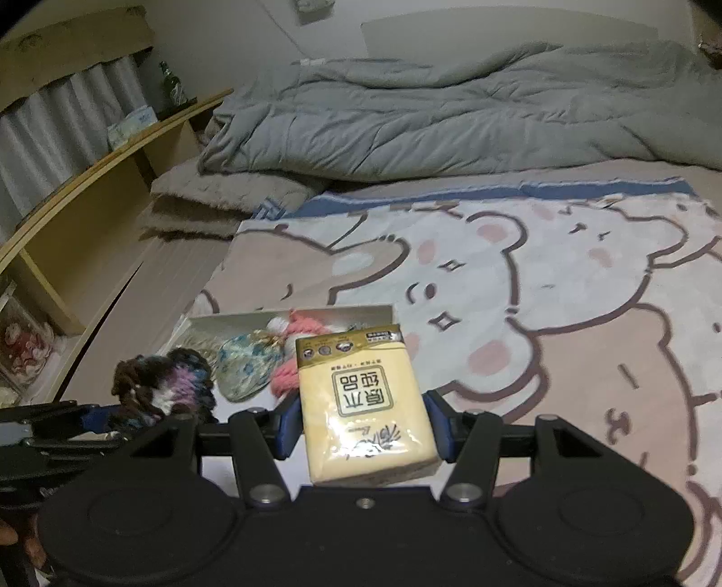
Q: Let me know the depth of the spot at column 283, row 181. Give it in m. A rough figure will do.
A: 0.71
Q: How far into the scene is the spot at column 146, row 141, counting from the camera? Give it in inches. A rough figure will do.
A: 28
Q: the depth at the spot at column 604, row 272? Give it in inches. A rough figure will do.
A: 14
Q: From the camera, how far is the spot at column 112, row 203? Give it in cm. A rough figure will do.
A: 81
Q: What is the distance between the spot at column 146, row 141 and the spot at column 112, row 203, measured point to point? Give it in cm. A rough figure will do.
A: 26
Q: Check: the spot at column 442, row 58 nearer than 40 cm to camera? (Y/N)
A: N.
